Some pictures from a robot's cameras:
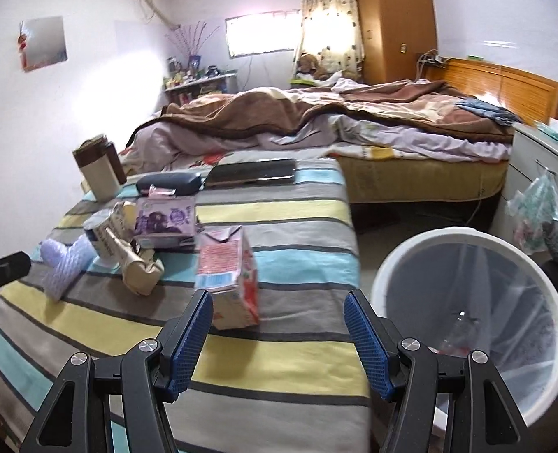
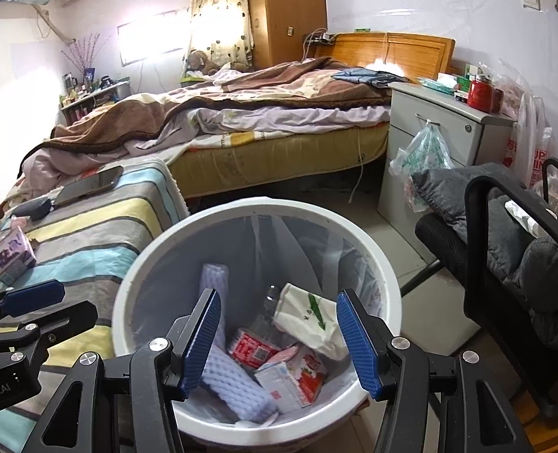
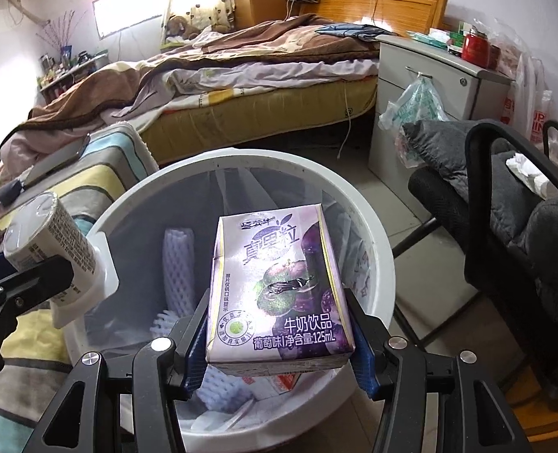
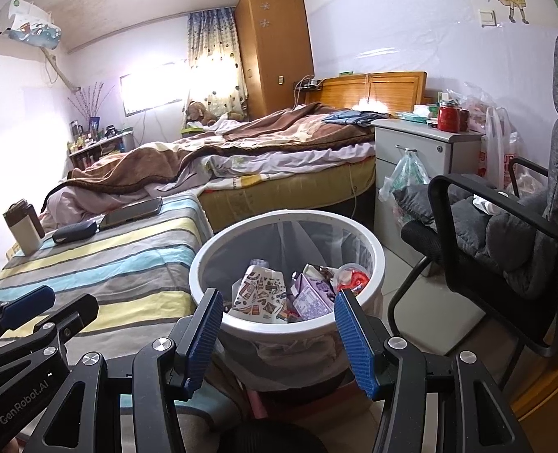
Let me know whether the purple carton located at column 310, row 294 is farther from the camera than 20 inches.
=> No.
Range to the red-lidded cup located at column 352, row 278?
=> About 11.3 inches.
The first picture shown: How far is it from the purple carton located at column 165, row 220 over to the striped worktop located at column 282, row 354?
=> About 7.4 inches.
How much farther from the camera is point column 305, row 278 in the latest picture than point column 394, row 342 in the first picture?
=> 8.6 inches.
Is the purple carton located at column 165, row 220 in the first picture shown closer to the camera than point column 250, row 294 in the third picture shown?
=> No.
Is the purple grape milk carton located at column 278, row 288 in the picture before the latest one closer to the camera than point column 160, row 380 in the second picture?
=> No.
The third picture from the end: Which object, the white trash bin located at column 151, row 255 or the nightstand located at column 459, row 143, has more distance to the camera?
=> The nightstand.
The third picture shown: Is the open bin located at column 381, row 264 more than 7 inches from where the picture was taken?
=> No.
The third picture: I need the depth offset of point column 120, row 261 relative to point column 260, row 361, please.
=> About 4.9 inches.
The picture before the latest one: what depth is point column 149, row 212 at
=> About 8.7 inches.
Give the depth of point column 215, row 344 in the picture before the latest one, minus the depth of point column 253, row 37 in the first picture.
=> -85.2 inches.
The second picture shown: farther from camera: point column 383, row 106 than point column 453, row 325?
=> Yes.
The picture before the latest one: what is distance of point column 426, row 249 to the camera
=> About 28.9 inches.
